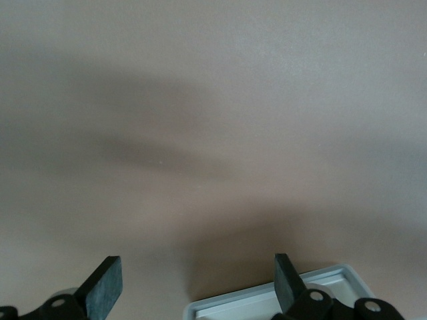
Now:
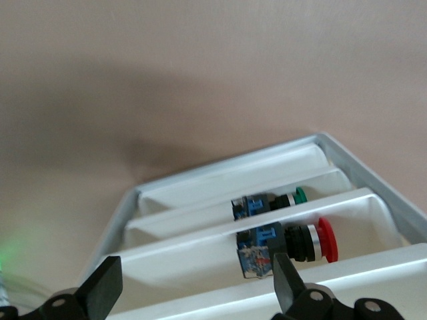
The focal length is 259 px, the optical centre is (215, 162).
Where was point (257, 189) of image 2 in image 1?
out of view
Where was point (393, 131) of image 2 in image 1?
[399, 263]
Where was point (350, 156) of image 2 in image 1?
hidden
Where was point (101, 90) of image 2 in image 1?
[176, 233]
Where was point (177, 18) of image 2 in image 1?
[247, 190]
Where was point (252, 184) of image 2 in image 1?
hidden
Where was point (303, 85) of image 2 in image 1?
[335, 233]
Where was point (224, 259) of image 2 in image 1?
out of view
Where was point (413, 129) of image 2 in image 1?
[414, 262]
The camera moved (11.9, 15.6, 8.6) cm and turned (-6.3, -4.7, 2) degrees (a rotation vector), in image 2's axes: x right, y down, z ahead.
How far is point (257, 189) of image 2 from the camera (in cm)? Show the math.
Match in image 1: out of view, so can't triangulate
Depth ≈ 28.6 cm
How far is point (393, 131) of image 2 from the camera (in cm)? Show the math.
Match in image 1: (399, 263)
Lens distortion: small
Corrected for the turn = (399, 263) rotated by (6.3, 4.7, -2) degrees = (429, 230)
Parallax in y = 230 - 131 = 99 px
Pixels from centre = 230 - 162 = 68 px
Depth = (focal length · move down - pixels from centre · move ahead) / parallax = (259 · 15.6 - 68 · 8.6) / 99 = (4040.4 - 584.8) / 99 = 3455.6 / 99 = 34.9 cm
